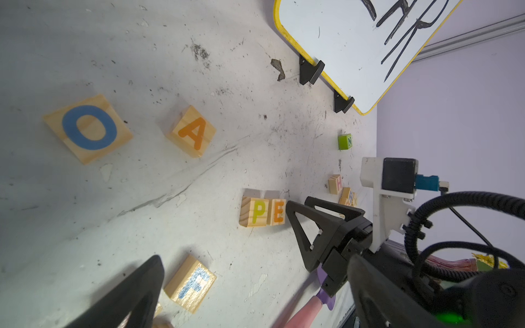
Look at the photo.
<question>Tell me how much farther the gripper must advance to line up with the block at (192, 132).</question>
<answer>Approx. 0.084 m.</answer>
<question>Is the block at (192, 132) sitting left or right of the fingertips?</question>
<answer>left</answer>
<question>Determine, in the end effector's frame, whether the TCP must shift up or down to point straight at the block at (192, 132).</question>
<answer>Up.</answer>
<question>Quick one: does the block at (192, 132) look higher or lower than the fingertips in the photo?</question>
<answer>Higher.</answer>
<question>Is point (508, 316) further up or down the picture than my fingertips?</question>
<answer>Down.</answer>
